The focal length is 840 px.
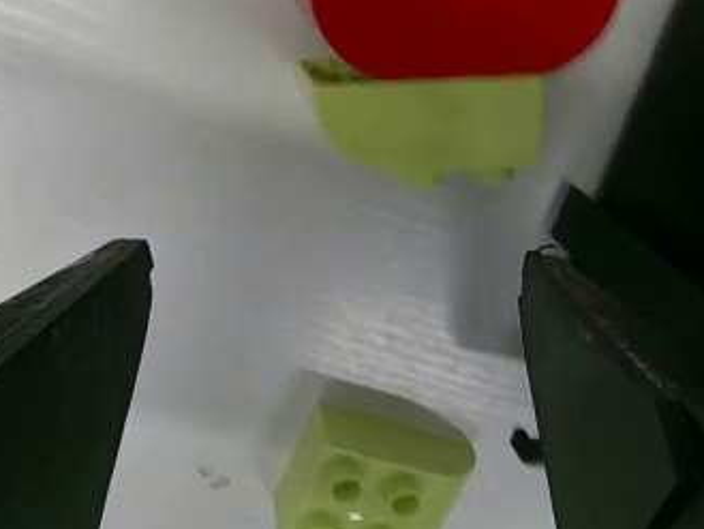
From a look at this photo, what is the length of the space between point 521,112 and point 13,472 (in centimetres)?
11.3

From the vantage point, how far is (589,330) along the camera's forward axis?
0.341ft

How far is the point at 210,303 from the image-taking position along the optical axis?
0.679 feet

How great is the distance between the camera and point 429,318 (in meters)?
0.22

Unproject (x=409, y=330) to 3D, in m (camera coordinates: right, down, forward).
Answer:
(0.015, 0.017, 0.220)

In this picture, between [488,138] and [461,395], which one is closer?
[488,138]

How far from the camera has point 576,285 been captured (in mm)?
123

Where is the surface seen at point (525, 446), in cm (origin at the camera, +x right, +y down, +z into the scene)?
(4.1, 4.3, 20.4)

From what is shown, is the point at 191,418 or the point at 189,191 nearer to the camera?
the point at 189,191

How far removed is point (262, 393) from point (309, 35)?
92mm

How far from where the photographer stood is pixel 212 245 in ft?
0.66

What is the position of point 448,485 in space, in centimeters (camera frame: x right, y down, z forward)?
(2.5, 5.6, 22.0)

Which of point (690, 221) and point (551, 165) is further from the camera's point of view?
point (551, 165)

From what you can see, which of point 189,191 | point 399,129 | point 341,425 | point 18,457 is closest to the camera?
point 18,457

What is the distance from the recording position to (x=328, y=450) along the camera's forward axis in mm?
210

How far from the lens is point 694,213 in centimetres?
17.0

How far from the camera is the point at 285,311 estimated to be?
211mm

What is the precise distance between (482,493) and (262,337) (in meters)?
0.08

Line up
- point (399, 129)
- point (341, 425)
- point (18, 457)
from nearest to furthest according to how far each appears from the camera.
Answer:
point (18, 457) → point (399, 129) → point (341, 425)

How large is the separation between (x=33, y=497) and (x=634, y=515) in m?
0.07

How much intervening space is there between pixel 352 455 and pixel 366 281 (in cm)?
4.2

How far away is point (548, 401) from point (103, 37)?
11.9 centimetres

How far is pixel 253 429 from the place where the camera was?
223 millimetres
